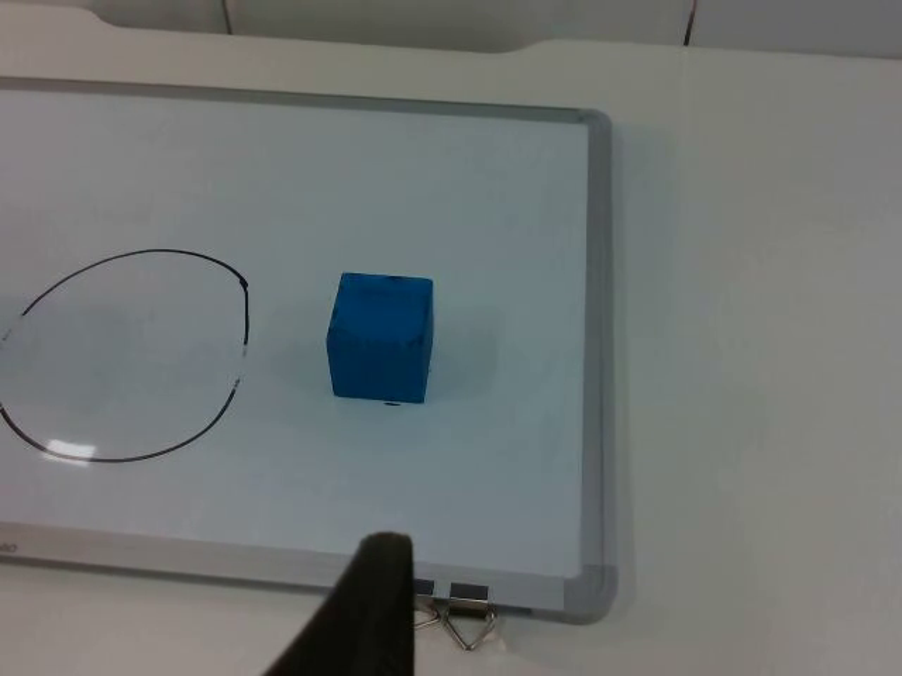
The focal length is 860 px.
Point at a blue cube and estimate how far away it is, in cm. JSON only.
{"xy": [381, 338], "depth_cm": 42.6}
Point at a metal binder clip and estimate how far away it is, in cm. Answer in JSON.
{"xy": [465, 620], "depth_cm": 39.4}
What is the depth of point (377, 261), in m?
0.536
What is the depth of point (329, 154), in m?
0.606
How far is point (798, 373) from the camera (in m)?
0.484
